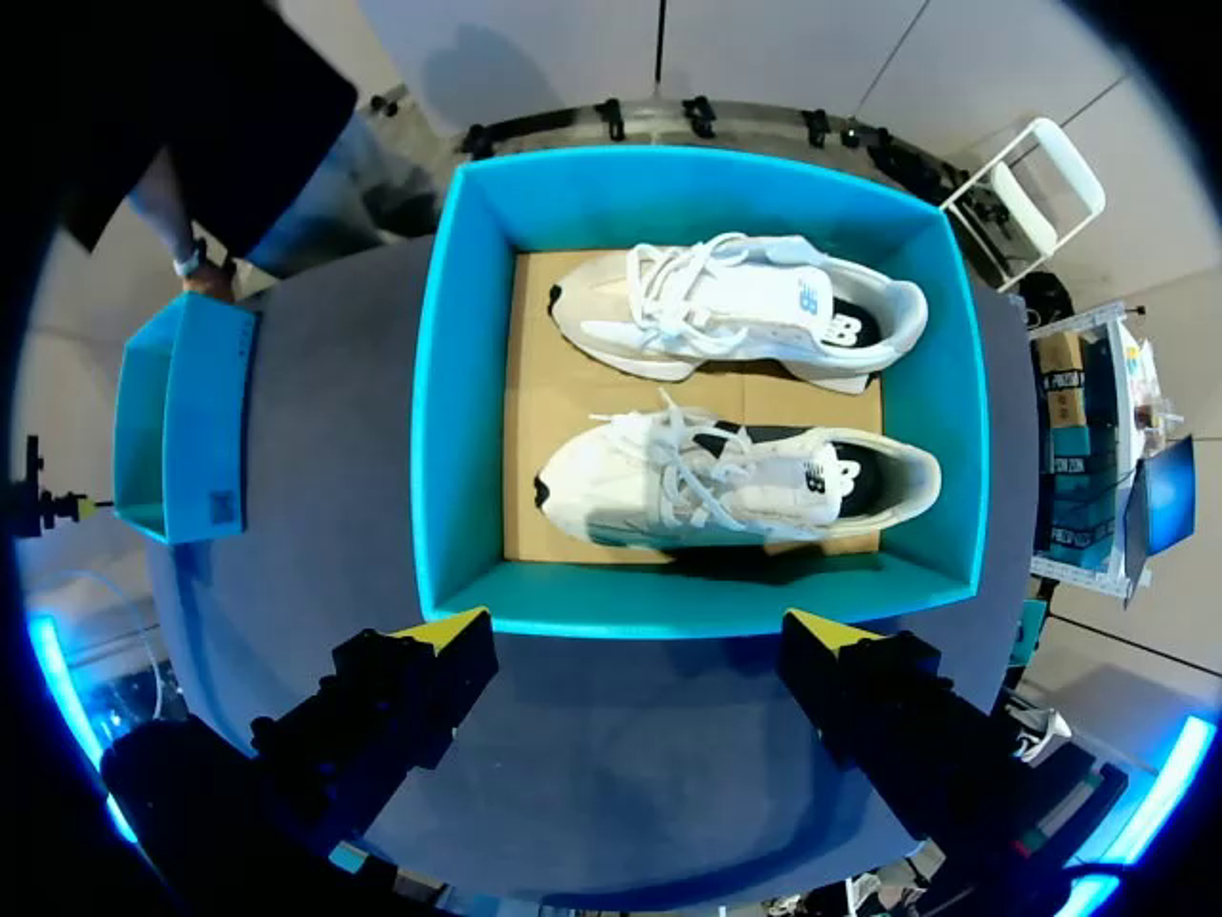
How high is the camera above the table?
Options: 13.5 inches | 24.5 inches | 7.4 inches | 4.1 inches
13.5 inches
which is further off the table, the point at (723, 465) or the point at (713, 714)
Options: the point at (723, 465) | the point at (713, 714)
the point at (723, 465)
